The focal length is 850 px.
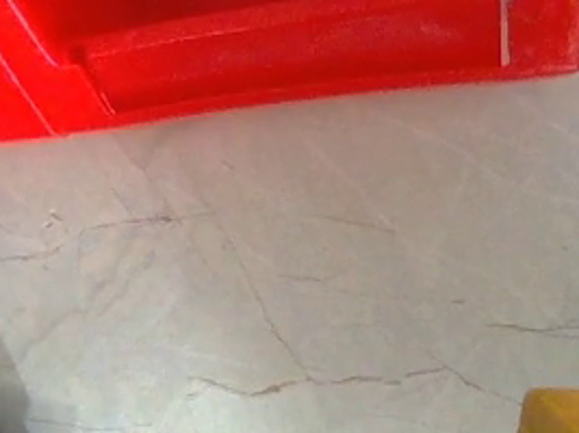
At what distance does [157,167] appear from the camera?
23.6 cm

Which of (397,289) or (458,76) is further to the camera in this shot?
(397,289)

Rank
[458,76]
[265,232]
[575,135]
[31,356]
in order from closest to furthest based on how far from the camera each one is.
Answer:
[458,76]
[575,135]
[265,232]
[31,356]

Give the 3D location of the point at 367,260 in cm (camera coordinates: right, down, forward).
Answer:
(2.0, 1.1, 22.6)

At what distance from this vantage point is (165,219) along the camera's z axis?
0.237m

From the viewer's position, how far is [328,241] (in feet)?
0.746

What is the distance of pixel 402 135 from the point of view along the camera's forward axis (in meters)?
0.219

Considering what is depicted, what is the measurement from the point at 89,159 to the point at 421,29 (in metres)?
0.113

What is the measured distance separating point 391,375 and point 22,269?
11.0 centimetres

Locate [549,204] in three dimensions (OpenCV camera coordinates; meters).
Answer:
(0.063, -0.003, 0.213)

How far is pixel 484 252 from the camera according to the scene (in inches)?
8.60

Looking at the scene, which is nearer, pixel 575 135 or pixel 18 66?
pixel 18 66

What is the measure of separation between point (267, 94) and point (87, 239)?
0.085 metres

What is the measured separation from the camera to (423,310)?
22.4 centimetres

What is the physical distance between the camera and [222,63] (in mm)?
181

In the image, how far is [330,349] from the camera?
0.757ft

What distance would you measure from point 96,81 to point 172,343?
85 mm

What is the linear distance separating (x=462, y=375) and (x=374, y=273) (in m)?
0.033

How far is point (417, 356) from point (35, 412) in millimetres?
113

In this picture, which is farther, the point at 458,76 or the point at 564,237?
the point at 564,237

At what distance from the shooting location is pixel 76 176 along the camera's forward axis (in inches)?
9.51

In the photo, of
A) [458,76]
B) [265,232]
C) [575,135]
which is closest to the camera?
[458,76]

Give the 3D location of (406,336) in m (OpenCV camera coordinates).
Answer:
(0.030, 0.030, 0.226)
